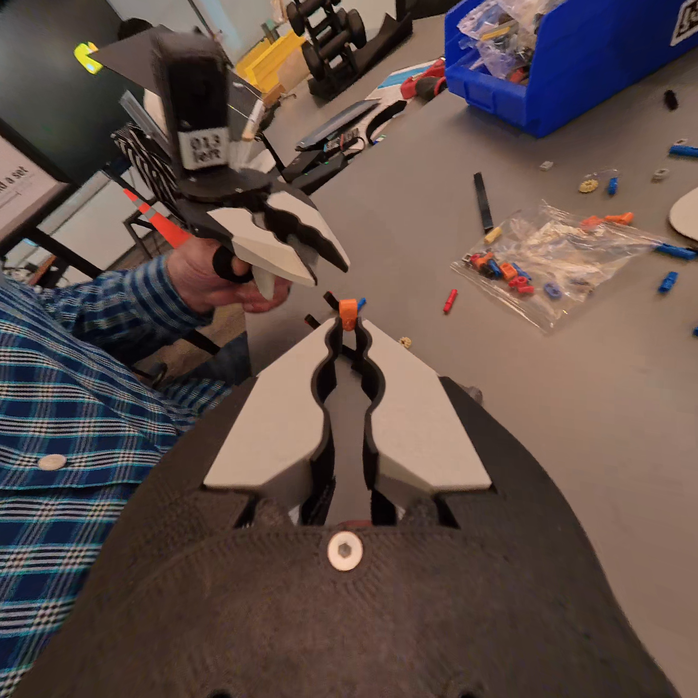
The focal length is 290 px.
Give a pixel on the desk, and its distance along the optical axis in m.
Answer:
[538, 400], 0.186 m

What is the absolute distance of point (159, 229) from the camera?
3029 mm

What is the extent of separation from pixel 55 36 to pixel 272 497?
12.812 ft

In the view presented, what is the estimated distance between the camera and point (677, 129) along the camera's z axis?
24.0 centimetres

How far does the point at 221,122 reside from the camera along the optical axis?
0.22 metres

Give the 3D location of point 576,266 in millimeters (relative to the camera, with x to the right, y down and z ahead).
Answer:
(168, -61, 216)

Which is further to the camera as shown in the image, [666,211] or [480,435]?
[666,211]

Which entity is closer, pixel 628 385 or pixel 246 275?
pixel 628 385

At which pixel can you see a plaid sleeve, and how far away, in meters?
(113, 302), 0.314 meters

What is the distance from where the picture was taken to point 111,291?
1.036 ft

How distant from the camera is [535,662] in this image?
0.04 metres

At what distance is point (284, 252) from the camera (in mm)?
189

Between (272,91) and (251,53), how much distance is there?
813 mm

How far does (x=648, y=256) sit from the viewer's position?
0.654ft

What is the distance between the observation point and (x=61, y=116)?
8.135ft

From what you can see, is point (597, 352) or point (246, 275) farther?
point (246, 275)

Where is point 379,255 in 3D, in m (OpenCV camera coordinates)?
(0.036, -0.111, 0.347)

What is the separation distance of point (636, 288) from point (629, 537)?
0.15 metres

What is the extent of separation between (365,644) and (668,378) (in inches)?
8.37
